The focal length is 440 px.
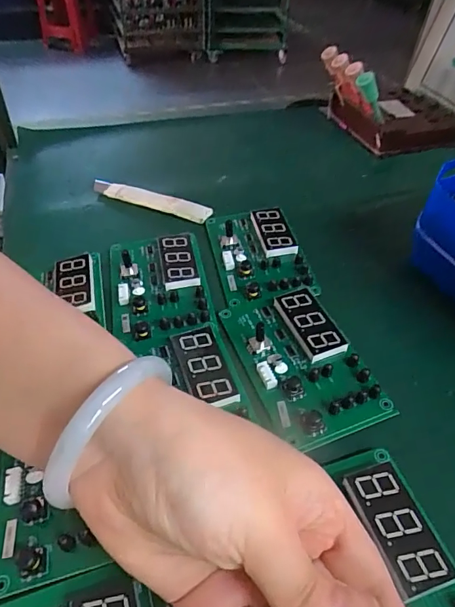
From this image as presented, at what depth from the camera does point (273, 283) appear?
359mm

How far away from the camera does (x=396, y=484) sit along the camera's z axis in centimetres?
23.7

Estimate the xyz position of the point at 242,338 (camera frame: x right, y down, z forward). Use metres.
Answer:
(0.011, 0.025, 0.319)

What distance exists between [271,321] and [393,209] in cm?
22.0

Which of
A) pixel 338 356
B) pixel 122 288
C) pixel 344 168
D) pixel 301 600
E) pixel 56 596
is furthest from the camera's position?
pixel 344 168

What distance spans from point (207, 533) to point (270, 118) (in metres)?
0.57

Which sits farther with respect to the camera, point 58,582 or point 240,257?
point 240,257

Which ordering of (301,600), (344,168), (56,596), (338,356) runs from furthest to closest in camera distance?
(344,168), (338,356), (56,596), (301,600)

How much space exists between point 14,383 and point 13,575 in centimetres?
11.4

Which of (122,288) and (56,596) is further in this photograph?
(122,288)

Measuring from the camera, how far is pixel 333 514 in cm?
16.6

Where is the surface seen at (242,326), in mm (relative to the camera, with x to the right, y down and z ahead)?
(11, 17, 328)

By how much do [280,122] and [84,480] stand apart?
53.8 cm

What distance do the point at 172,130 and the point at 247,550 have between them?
528 millimetres

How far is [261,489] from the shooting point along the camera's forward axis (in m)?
0.15

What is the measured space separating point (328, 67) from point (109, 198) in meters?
0.32

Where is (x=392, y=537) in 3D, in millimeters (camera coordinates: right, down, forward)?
(82, 116, 220)

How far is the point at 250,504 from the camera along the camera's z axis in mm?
143

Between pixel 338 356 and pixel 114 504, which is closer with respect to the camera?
pixel 114 504

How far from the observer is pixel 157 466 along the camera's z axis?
0.14m

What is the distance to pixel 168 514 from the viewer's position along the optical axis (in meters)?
0.14

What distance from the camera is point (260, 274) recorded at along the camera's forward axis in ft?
1.21

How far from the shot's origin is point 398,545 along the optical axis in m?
0.22
